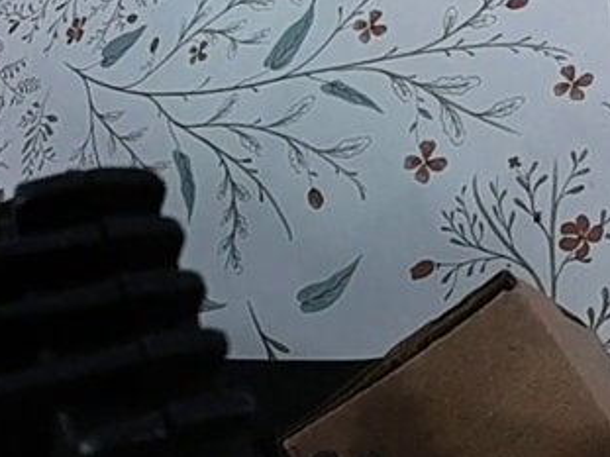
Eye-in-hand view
### dist the surface at (242, 163) to the surface at (263, 128) (centimetres)?
approximately 1.6 cm

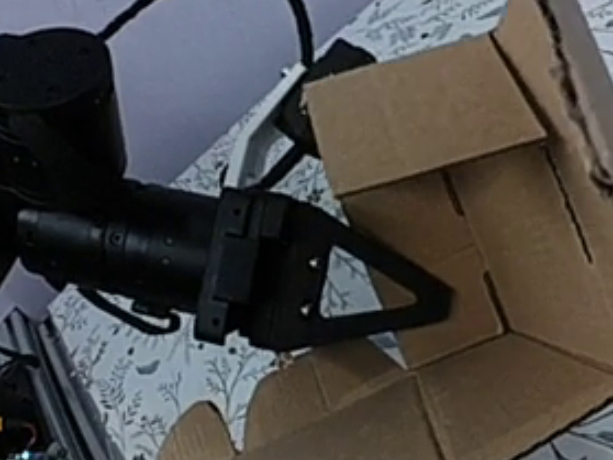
### dist the surface at (154, 62) to the surface at (436, 232) (centimetres)?
approximately 55.7 cm

